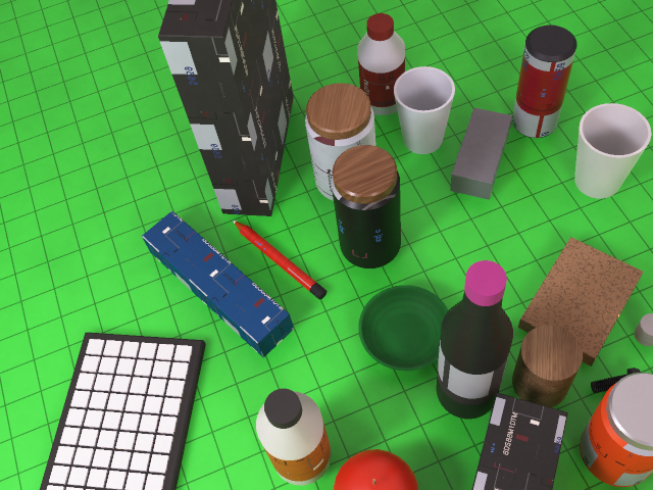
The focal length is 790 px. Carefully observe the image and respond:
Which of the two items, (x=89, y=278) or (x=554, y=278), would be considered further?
(x=89, y=278)

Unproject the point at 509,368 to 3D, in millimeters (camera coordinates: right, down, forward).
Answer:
(183, 123, 793)

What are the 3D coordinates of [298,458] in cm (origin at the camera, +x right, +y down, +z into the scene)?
(-2.4, 18.3, 67.9)

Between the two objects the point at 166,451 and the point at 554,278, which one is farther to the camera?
the point at 554,278

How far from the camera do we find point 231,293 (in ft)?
2.693

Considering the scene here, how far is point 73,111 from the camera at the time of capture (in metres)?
1.023

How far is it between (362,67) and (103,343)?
1.387 ft

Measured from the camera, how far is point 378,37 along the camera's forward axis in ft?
2.888

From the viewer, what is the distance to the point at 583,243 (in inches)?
32.86

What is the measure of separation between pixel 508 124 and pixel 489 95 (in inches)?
3.17

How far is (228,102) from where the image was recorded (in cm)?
74.6

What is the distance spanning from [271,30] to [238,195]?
0.183m

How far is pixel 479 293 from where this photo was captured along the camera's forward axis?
58.2cm

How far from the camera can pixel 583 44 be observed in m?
1.005

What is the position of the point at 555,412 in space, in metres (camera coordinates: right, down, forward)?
(0.199, 0.146, 0.688)

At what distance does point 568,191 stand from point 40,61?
2.332 feet

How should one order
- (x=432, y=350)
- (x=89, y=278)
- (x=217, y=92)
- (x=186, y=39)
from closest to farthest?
(x=186, y=39), (x=217, y=92), (x=432, y=350), (x=89, y=278)

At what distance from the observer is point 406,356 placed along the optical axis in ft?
2.638

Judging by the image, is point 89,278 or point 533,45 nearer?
point 533,45

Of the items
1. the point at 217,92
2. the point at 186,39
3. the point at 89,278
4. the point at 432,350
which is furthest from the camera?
the point at 89,278

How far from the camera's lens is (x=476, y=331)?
628mm

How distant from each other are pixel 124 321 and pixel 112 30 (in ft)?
1.486

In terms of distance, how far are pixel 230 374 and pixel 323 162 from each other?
24.3 cm
